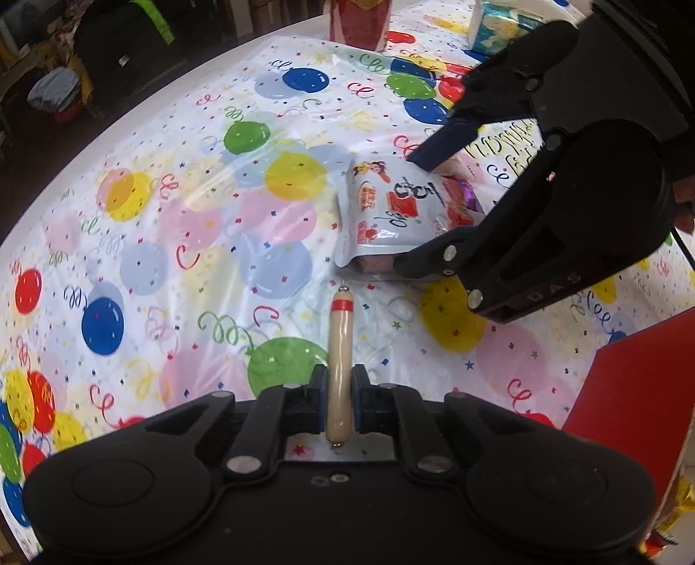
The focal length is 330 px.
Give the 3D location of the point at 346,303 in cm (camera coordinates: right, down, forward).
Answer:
(0.3, 0.4, 17.0)

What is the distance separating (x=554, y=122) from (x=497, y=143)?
0.576ft

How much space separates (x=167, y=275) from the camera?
18.8cm

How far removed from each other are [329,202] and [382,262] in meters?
0.064

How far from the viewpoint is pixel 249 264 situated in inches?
7.57

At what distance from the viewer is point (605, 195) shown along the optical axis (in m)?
0.068

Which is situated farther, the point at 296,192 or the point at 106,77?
the point at 106,77

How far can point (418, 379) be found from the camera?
171mm

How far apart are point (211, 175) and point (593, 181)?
0.763 ft

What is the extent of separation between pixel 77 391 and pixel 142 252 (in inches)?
4.27

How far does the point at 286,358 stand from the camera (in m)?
0.174

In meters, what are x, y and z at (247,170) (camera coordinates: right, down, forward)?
(-0.069, -0.092, 0.218)

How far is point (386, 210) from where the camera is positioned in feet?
0.562

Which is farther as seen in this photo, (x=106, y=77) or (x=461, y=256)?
(x=106, y=77)

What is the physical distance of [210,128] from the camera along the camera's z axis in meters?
0.235

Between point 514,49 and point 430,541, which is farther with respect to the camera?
point 514,49

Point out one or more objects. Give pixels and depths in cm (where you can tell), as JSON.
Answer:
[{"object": "red box", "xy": [630, 391]}, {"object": "balloon-print tablecloth", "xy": [183, 209], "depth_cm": 20.6}, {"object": "sausage stick", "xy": [340, 357], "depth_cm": 15.3}]

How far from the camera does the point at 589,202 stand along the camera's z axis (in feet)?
0.238
